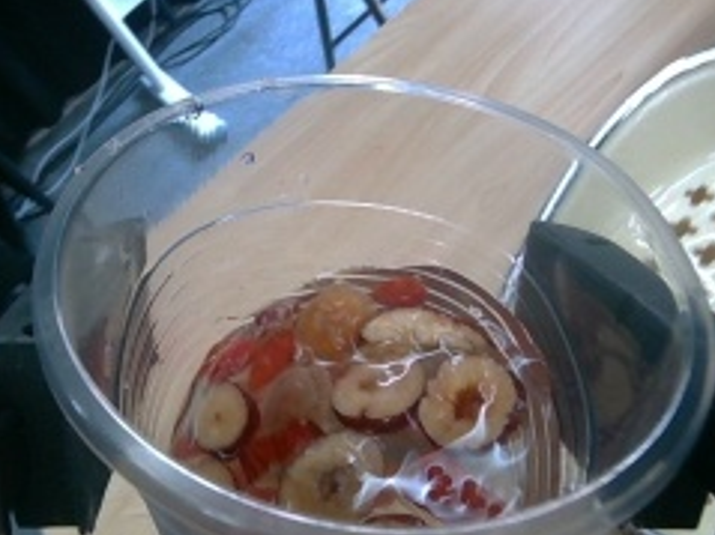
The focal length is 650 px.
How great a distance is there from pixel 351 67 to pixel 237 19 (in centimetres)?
160.3

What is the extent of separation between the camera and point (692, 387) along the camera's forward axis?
0.245ft

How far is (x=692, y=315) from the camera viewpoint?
3.23 inches

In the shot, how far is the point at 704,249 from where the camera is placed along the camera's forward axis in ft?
0.622

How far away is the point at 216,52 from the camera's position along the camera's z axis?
1.870 metres

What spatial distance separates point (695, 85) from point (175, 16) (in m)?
2.133

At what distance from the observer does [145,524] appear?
0.328 m

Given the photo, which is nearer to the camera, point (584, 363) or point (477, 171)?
point (584, 363)

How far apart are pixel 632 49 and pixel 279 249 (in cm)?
32.6

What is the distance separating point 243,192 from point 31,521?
0.072 meters

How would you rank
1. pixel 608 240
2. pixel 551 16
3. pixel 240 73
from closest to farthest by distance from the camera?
pixel 608 240 → pixel 551 16 → pixel 240 73

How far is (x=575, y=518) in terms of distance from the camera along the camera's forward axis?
6.2 centimetres

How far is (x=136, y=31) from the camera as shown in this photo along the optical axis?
1986 mm

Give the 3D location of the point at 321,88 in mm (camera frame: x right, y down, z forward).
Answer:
(-7, -33, 120)

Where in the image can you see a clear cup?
(360, 369)

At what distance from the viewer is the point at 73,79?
196.4 centimetres

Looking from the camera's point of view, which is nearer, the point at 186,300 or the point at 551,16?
the point at 186,300

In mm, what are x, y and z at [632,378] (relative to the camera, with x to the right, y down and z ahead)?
(35, 14, 89)
